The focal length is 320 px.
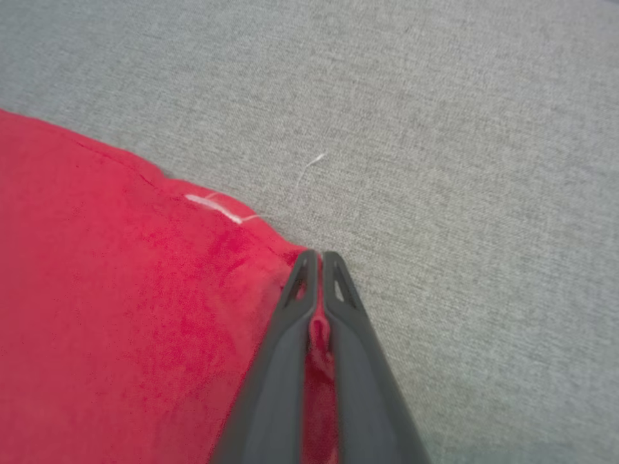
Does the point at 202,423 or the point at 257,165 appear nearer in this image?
the point at 202,423

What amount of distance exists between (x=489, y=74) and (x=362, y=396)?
0.490 feet

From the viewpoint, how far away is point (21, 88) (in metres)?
0.151

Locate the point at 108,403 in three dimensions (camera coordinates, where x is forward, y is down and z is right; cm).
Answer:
(10.8, 6.0, -7.0)

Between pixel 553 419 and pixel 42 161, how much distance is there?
0.726ft

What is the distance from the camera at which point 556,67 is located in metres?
0.143

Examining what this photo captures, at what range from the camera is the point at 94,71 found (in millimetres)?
150

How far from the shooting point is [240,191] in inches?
5.12

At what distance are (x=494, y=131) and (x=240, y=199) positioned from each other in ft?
0.363

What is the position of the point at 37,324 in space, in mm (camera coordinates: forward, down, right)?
(115, 35, -102)

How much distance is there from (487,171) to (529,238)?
0.030 meters

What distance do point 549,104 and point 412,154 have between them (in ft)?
0.221

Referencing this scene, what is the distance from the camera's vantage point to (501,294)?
0.380ft

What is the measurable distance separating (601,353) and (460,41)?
0.143 m

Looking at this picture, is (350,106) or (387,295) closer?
(387,295)

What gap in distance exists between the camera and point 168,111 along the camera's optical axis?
14.1cm

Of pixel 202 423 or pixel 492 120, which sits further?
pixel 492 120

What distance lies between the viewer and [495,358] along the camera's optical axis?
0.111 metres

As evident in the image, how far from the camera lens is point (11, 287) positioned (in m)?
0.119

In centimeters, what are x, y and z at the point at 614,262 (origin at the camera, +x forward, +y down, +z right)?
(11.7, 1.2, 11.5)

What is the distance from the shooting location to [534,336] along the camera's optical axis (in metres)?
0.112
